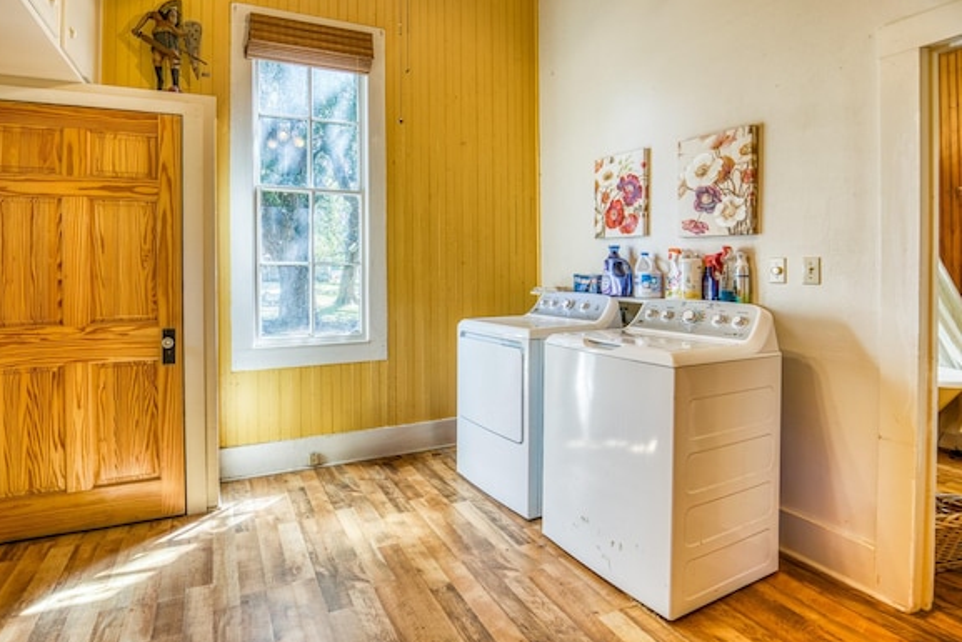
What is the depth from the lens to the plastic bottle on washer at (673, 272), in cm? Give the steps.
Edges: (674, 247), (673, 298)
True size parallel to the image plane ~ 25.7 cm
Apparent size = sqrt((674 - 673)**2 + (298 - 247)**2) = 51 px
Focal length ~ 540 px
Distance from the camera = focal length * true size / apparent size = 540 * 25.7 / 51 = 272.1 cm
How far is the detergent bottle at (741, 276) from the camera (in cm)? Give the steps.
Edges: (741, 249), (742, 303)
True size parallel to the image plane ~ 23.7 cm
Apparent size = sqrt((742 - 741)**2 + (303 - 249)**2) = 54 px
Distance from the camera = focal length * true size / apparent size = 540 * 23.7 / 54 = 237.0 cm
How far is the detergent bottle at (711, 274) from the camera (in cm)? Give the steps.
Edges: (712, 253), (710, 300)
True size parallel to the image plane ~ 22.0 cm
Apparent size = sqrt((712 - 710)**2 + (300 - 253)**2) = 47 px
Distance from the camera = focal length * true size / apparent size = 540 * 22.0 / 47 = 252.8 cm
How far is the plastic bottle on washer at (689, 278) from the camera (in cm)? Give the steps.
Edges: (691, 250), (691, 300)
True size parallel to the image plane ~ 23.6 cm
Apparent size = 300 - 250 = 50 px
Distance from the camera = focal length * true size / apparent size = 540 * 23.6 / 50 = 254.9 cm
